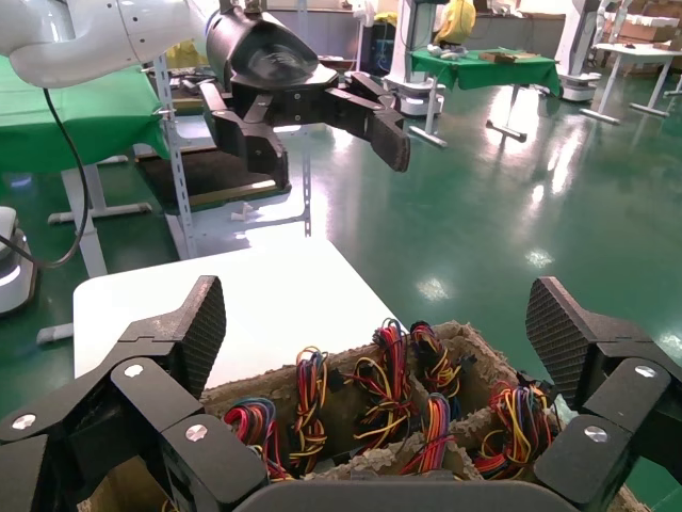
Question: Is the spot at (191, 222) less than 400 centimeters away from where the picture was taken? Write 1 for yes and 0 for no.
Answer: 1

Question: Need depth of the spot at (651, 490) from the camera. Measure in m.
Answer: Around 1.229 meters

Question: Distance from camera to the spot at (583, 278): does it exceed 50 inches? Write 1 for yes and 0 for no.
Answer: 1

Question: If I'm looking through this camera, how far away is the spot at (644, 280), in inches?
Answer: Around 79.9 inches

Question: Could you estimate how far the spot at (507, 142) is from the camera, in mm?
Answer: Around 3421 millimeters

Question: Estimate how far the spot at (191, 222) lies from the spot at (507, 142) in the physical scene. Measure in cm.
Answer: Around 257.2 centimeters

